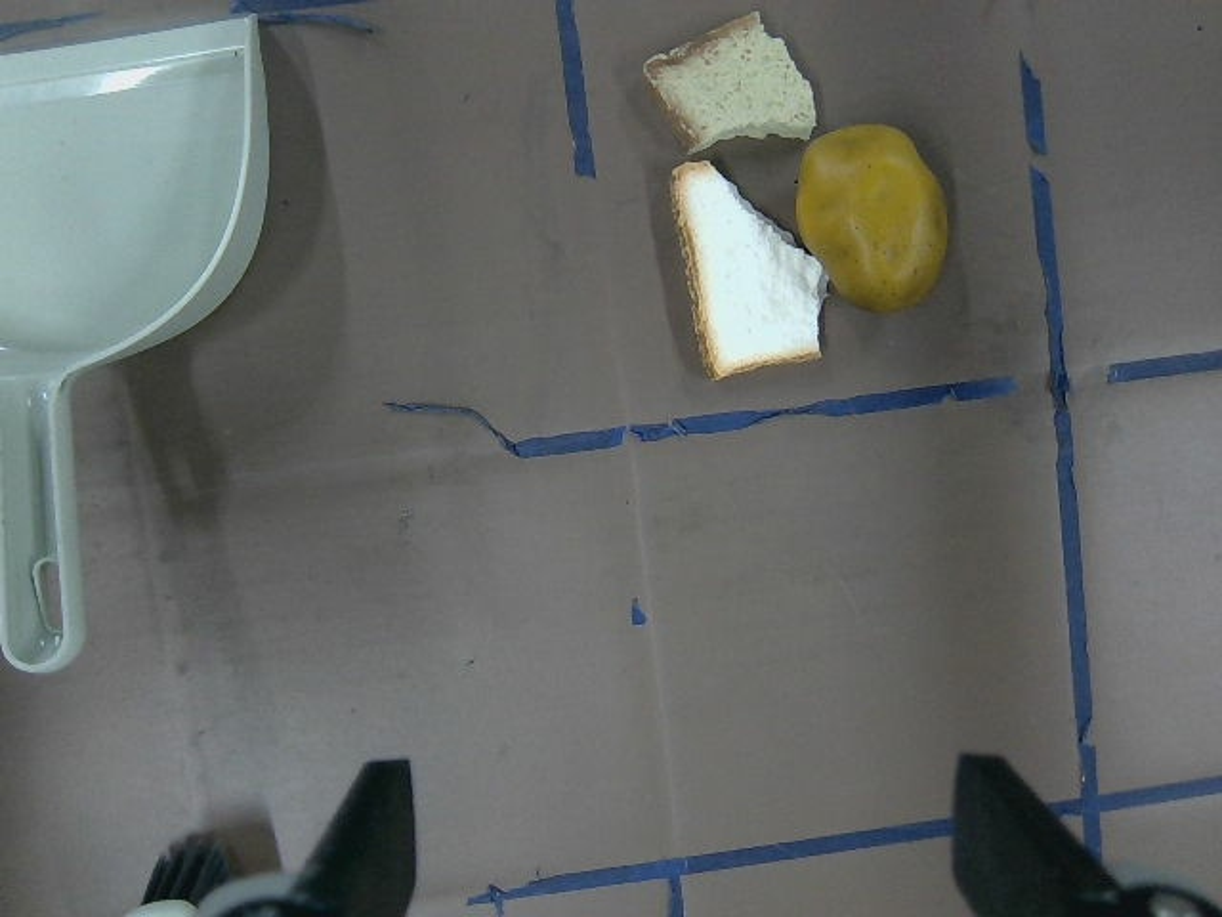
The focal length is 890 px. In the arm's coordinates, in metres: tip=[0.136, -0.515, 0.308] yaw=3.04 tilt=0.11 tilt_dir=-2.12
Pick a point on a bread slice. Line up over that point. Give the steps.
Bread slice: at (757, 287)
Where the gripper would land: (613, 560)
Gap right in the image ~ 0.075 m
Gap up in the image ~ 0.138 m
Image right, in the arm's axes = (cos(yaw), sin(yaw)) = (cos(3.04), sin(3.04)) = (-0.995, 0.101)
Image up, in the arm's axes = (-sin(yaw), cos(yaw)) = (-0.101, -0.995)
Move = gap right * image right + gap up * image up = 0.075 * (-0.995, 0.101) + 0.138 * (-0.101, -0.995) = (-0.089, -0.130) m
Target = tip + move = (0.136, -0.515) + (-0.089, -0.130) = (0.047, -0.645) m
Distance to move = sqrt((-0.089)**2 + (-0.130)**2) = 0.158 m
Lined up already (within 0.02 m)? 0.158 >= 0.02, so no
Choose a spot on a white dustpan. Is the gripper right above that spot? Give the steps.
White dustpan: at (134, 148)
Where the gripper would land: (613, 560)
Gap right in the image ~ -0.234 m
Gap up in the image ~ 0.216 m
Image right, in the arm's axes = (cos(yaw), sin(yaw)) = (cos(3.04), sin(3.04)) = (-0.995, 0.101)
Image up, in the arm's axes = (-sin(yaw), cos(yaw)) = (-0.101, -0.995)
Move = gap right * image right + gap up * image up = -0.234 * (-0.995, 0.101) + 0.216 * (-0.101, -0.995) = (0.211, -0.239) m
Target = tip + move = (0.136, -0.515) + (0.211, -0.239) = (0.347, -0.754) m
Distance to move = sqrt(0.211**2 + (-0.239)**2) = 0.319 m
Lined up (within 0.02 m)? 0.319 >= 0.02, so no
